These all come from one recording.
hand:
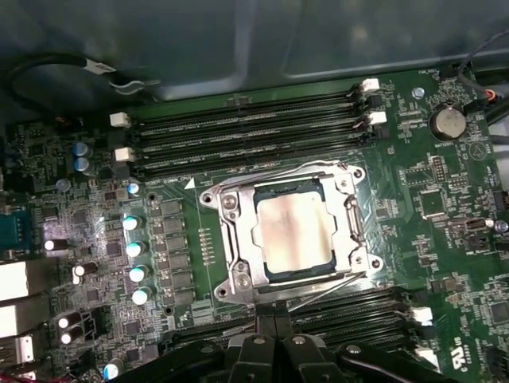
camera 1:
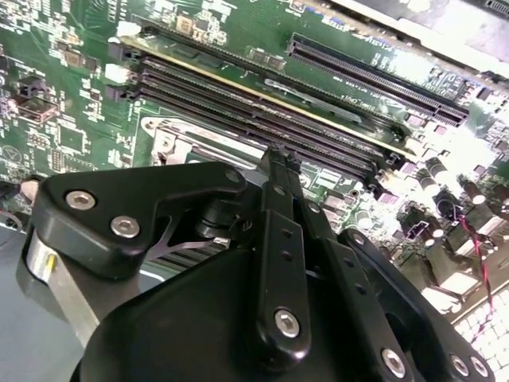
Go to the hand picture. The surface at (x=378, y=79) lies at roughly 0.206 m from the camera.
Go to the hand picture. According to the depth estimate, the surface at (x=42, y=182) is 0.183 m from the camera.
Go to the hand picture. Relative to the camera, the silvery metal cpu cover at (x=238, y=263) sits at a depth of 0.184 m.
